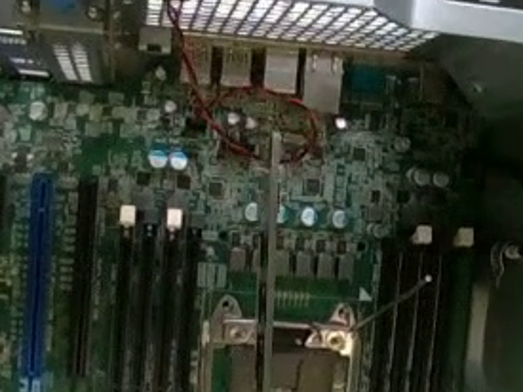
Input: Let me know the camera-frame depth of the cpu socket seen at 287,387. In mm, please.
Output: 352 mm
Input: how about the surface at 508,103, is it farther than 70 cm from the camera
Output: No
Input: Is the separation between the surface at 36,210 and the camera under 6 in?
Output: No
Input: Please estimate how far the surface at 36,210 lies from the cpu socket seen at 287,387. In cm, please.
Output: 14.3 cm
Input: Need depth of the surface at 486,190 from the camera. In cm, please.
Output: 36.5 cm
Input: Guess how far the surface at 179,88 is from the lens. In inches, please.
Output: 13.6 in
